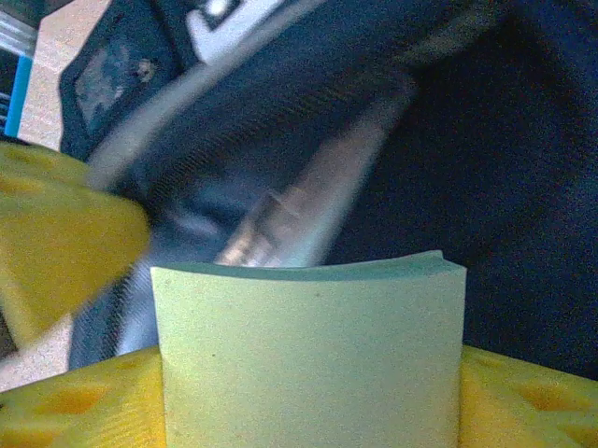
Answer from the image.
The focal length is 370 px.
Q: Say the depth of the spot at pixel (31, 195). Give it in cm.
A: 8.1
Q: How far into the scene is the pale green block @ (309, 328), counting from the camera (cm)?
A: 6.3
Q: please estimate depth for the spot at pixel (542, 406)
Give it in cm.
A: 7.1
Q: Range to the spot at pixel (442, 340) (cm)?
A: 7.1
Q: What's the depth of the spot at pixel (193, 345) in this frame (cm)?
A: 7.0
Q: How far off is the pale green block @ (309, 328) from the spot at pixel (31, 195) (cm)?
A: 6.9
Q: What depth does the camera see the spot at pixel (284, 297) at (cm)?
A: 6.3
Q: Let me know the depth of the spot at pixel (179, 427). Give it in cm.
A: 7.4
